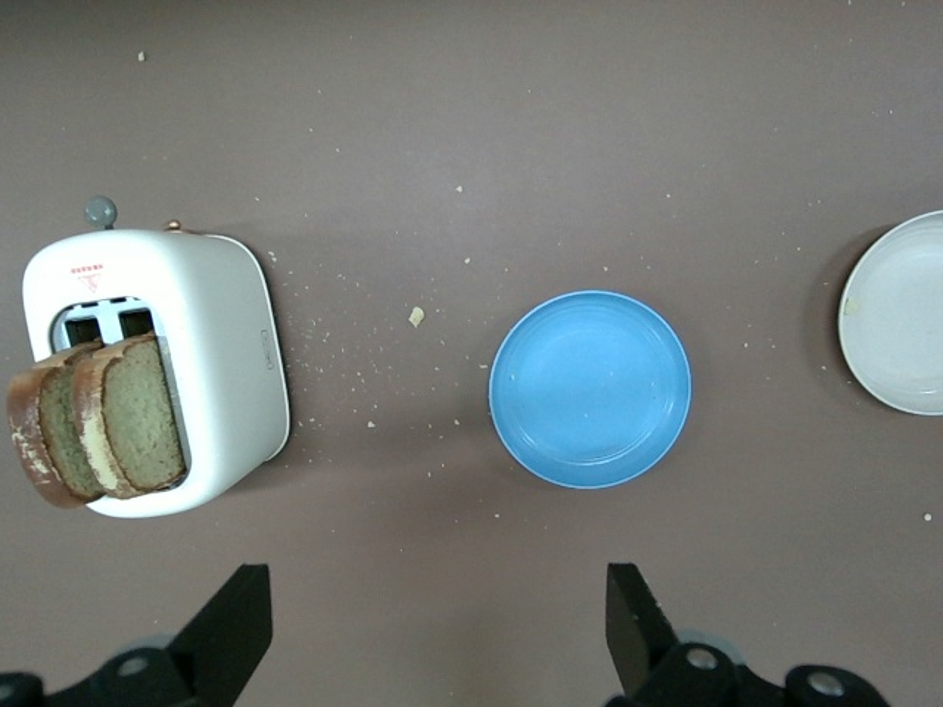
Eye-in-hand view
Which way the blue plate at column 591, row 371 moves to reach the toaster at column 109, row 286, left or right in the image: left.
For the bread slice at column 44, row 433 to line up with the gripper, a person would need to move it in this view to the right.
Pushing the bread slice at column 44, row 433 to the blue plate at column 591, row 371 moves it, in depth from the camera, farther
